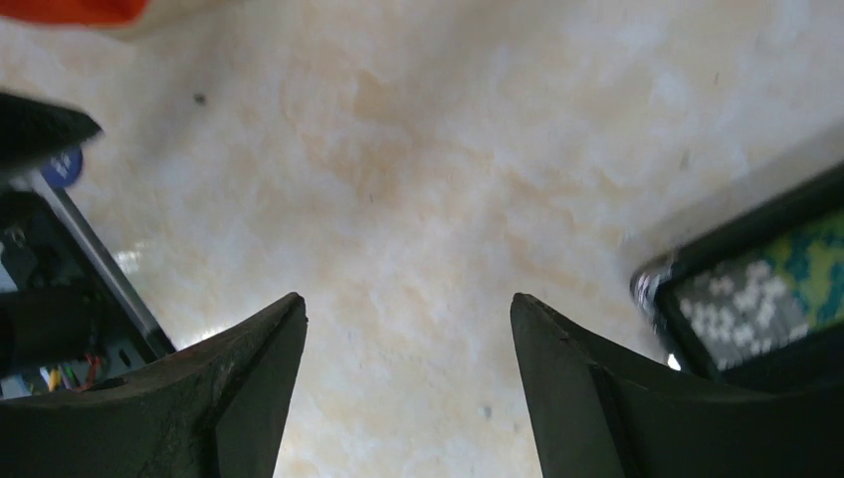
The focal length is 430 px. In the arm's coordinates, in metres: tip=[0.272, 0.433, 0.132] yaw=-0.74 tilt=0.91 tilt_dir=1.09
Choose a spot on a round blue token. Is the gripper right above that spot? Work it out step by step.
Round blue token: at (66, 171)
Going straight down, the gripper lands at: (470, 277)
Gap right in the image ≈ -0.336 m
Gap up in the image ≈ 0.075 m
Image right, in the arm's axes = (cos(yaw), sin(yaw)) = (cos(-0.74), sin(-0.74)) = (0.738, -0.674)
Image up, in the arm's axes = (-sin(yaw), cos(yaw)) = (0.674, 0.738)
Move = gap right * image right + gap up * image up = -0.336 * (0.738, -0.674) + 0.075 * (0.674, 0.738) = (-0.197, 0.282) m
Goal = tip + move = (0.272, 0.433) + (-0.197, 0.282) = (0.075, 0.715) m
Length of the move = sqrt((-0.197)^2 + 0.282^2) = 0.344 m
Lined up (within 0.02 m)? 0.344 >= 0.02, so no
